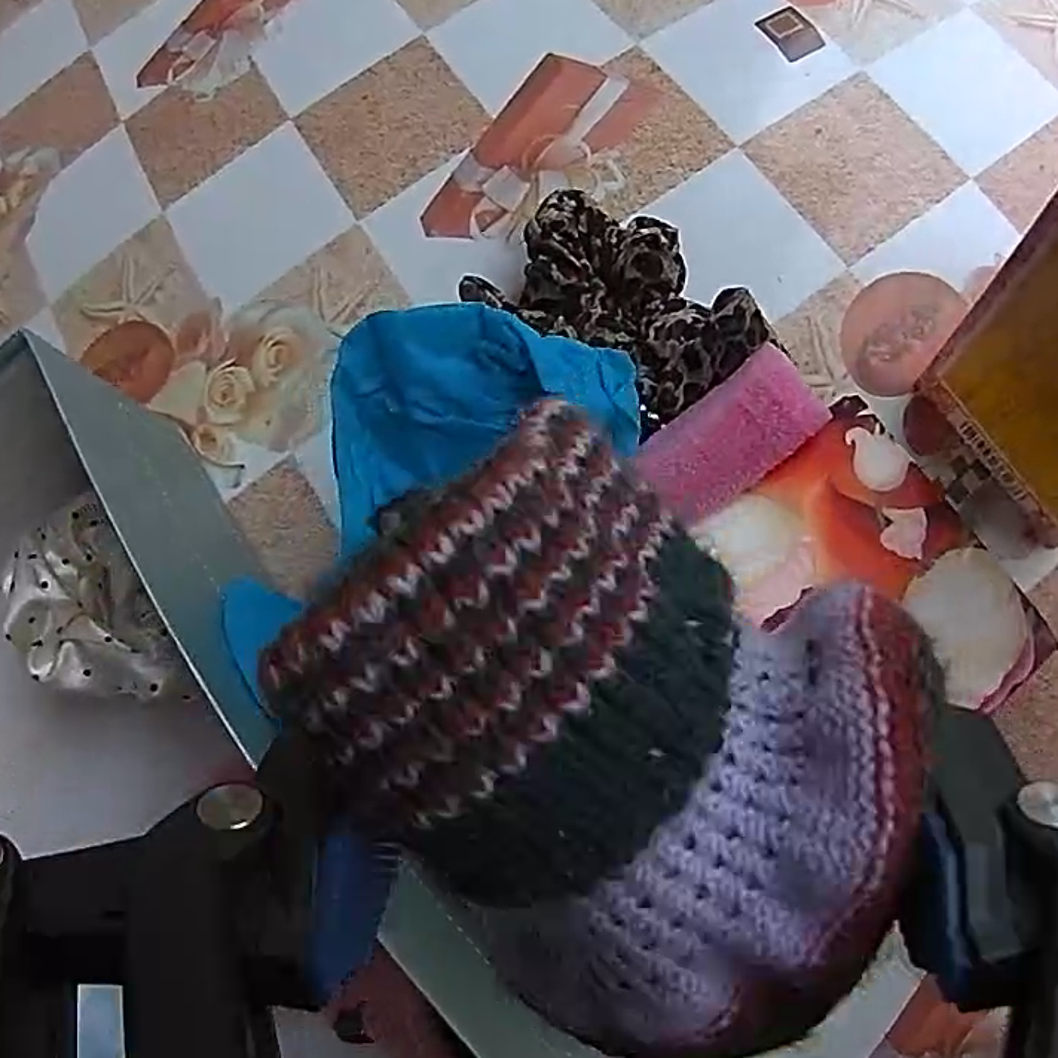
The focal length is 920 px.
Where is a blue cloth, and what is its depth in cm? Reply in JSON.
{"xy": [433, 388], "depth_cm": 23.3}
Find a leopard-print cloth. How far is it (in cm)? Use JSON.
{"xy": [605, 281], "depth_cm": 30.2}
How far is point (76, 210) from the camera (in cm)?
34.2
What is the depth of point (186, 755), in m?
0.274
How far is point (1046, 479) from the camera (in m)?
0.260
